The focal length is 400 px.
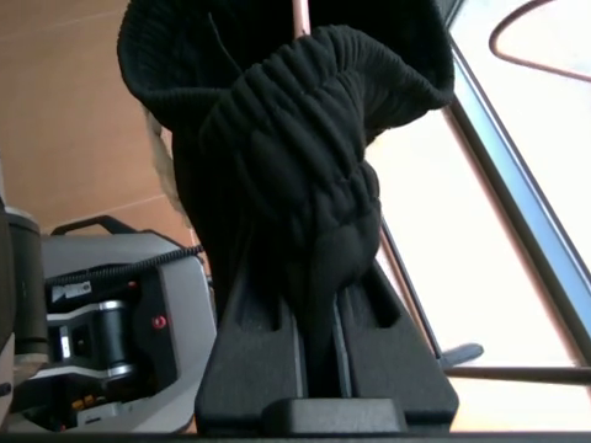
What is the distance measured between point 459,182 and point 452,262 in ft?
0.869

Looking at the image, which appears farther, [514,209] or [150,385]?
[514,209]

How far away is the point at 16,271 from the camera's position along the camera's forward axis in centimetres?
39.3

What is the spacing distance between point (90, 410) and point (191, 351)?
0.269 meters

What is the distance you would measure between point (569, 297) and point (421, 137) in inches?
25.25

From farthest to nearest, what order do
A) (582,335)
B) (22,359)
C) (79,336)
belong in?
(582,335) > (79,336) > (22,359)

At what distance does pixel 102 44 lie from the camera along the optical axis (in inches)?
54.27

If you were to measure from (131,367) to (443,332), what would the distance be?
0.850m

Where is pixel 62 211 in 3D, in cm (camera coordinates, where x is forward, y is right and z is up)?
(118.1, -72.4, 3.3)

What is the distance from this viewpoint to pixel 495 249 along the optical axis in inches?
49.04

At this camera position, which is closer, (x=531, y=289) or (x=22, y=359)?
(x=22, y=359)

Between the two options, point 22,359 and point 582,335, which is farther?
point 582,335

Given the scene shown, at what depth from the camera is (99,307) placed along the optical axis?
0.893 metres

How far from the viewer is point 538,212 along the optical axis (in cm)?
127.2

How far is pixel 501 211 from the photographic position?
1284mm

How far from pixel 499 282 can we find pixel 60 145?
144.0 centimetres

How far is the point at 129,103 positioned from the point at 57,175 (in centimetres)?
33.5

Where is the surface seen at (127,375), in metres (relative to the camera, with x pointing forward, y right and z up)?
(0.869, -0.380, -0.349)

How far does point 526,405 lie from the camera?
1.116 meters

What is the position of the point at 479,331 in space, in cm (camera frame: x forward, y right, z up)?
(117.5, 52.8, -31.8)

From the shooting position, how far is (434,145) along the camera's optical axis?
134.1cm

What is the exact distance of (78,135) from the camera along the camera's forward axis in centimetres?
126.3

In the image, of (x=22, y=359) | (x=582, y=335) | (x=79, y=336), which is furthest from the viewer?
(x=582, y=335)
